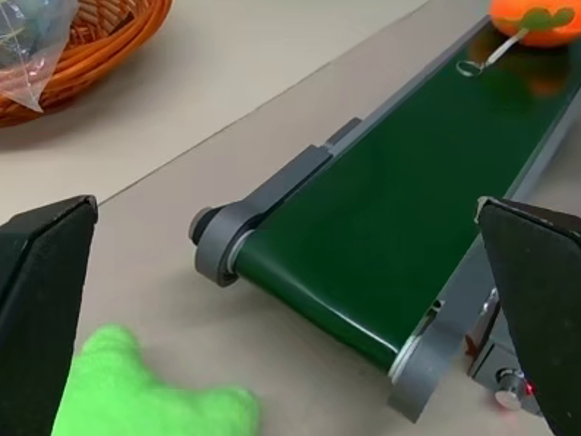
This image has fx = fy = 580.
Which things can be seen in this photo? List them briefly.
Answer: Conveyor belt, wicker basket, bright green plush item, orange object, grey control box, gripper fingers
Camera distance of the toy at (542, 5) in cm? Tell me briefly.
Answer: The distance from the camera to the toy at (542, 5) is 38.9 cm.
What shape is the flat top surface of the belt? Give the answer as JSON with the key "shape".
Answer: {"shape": "rectangular"}
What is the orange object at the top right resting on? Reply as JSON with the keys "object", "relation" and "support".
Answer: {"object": "orange object", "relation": "on", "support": "green conveyor belt"}
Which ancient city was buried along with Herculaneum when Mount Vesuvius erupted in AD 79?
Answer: The city of Pompeii was buried by that eruption.
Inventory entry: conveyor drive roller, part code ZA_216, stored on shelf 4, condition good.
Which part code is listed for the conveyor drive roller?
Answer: The part code listed for the conveyor drive roller is ZA_216.
